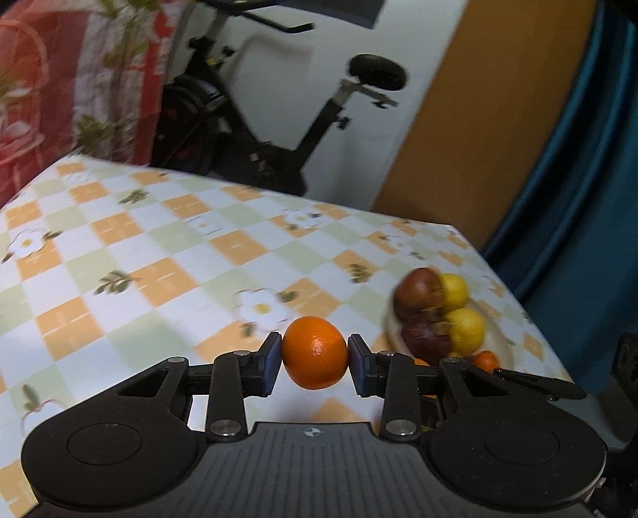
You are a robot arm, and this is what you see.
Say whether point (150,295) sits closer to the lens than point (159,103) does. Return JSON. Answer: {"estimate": true}
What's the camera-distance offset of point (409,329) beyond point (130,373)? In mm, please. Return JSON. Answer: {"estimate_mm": 87}
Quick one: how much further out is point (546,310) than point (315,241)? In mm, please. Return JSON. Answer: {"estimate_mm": 64}
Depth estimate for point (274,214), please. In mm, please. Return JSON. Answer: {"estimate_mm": 447}
